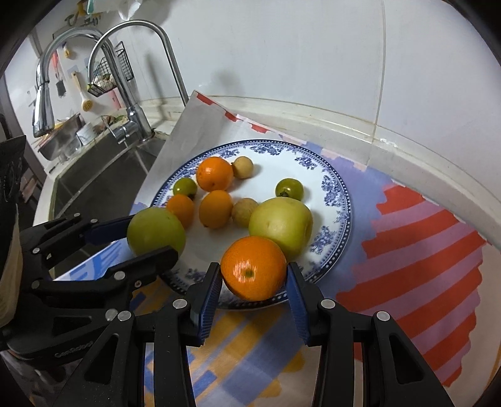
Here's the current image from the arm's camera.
With x increasing rightward in the image, would sorting the list [the green apple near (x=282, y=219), the green fruit near (x=153, y=228)] by descending x leave it unchanged?
yes
Tap the green fruit near (x=153, y=228) on its left side, camera view. Does the green fruit near (x=153, y=228) end up closer or farther, relative to the orange near (x=254, y=263)?
closer
